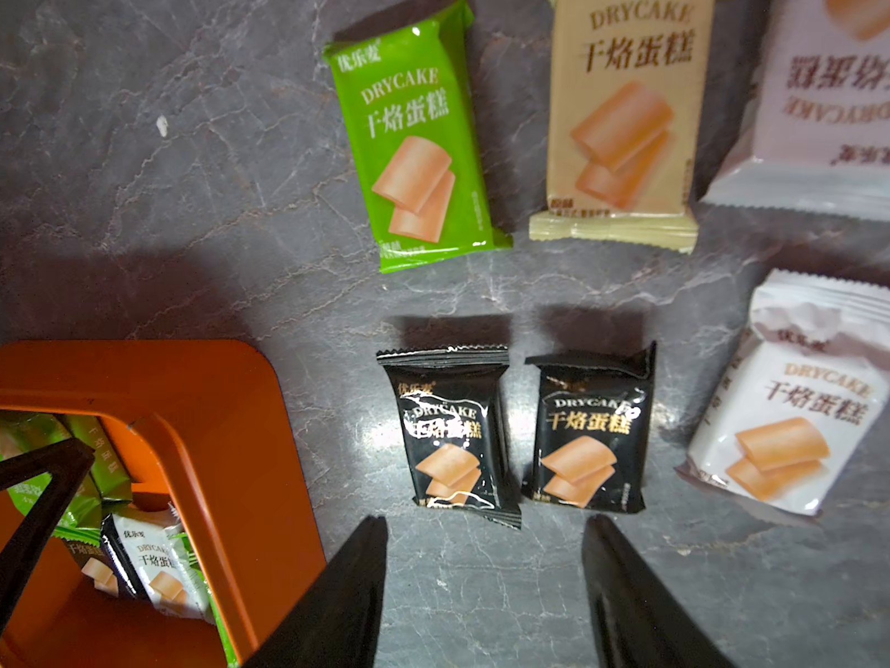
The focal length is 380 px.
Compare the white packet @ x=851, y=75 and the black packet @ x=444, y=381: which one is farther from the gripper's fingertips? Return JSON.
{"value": "white packet"}
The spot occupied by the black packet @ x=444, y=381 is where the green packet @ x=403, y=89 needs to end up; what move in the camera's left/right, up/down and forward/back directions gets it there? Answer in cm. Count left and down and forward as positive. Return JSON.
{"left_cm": -1.0, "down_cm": 9.3, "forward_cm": 3.2}
